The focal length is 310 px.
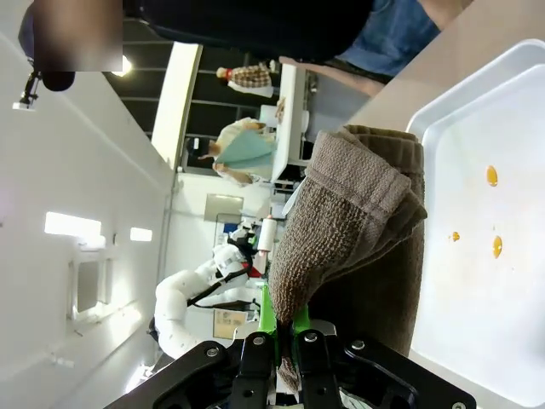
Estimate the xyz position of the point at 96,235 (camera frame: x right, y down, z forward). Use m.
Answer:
(-1.807, 0.258, 2.864)

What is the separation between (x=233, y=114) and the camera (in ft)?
19.030

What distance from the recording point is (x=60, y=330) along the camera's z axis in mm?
2082

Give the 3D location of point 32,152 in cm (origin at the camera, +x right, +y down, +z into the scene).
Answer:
(-170.2, -40.9, 172.9)

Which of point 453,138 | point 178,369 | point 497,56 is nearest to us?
point 178,369

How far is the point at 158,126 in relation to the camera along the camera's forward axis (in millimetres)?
5358

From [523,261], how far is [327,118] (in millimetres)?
3794

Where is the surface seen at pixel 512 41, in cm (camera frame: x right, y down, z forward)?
(26.3, -18.6, 23.1)

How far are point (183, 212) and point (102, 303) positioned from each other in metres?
2.933

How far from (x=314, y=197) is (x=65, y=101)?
2707mm

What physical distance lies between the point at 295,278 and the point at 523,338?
259 millimetres

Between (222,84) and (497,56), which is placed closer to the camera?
(497,56)

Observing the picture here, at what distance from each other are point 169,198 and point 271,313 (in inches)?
231.79

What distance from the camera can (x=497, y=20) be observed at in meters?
0.246

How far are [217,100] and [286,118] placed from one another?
4178 millimetres

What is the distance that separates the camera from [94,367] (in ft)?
8.590

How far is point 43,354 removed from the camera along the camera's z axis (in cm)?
178.5

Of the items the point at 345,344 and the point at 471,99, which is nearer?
the point at 345,344

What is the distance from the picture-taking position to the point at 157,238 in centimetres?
508.3

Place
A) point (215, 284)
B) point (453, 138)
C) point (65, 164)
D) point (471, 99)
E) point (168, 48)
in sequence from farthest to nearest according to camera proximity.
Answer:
point (168, 48) > point (65, 164) > point (215, 284) > point (453, 138) > point (471, 99)

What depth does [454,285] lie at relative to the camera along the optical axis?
327 millimetres

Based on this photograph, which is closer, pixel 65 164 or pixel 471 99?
pixel 471 99

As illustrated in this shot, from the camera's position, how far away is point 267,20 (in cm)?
52.0
